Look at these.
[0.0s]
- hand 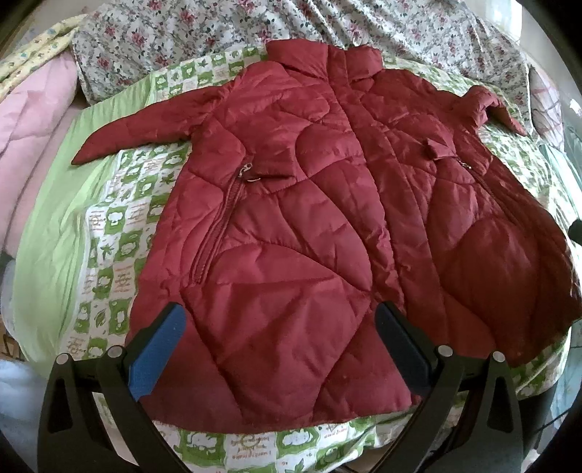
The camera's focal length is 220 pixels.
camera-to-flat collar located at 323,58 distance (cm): 36.3
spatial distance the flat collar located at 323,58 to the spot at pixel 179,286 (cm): 50.0
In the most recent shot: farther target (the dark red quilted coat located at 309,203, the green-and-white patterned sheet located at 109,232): green-and-white patterned sheet
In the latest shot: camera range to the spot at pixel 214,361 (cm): 14.1
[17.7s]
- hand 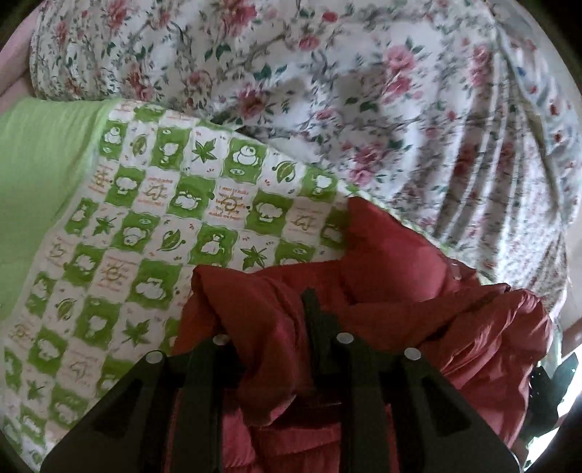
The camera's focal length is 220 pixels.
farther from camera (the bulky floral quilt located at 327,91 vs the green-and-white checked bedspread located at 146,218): green-and-white checked bedspread
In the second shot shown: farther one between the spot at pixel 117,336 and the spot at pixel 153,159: spot at pixel 153,159
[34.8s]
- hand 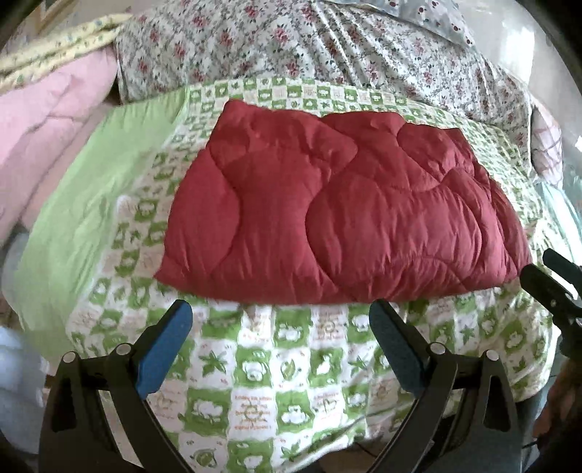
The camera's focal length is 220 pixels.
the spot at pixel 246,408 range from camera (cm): 15.4
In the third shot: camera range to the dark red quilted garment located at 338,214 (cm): 19.4
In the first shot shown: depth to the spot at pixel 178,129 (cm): 31.7
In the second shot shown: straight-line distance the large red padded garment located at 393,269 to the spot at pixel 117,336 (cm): 24.8
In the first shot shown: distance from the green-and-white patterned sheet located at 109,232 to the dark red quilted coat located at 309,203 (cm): 28.9
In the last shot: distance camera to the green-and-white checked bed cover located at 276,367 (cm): 20.3
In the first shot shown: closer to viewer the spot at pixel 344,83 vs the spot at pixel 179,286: spot at pixel 179,286
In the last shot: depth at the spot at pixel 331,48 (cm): 44.4
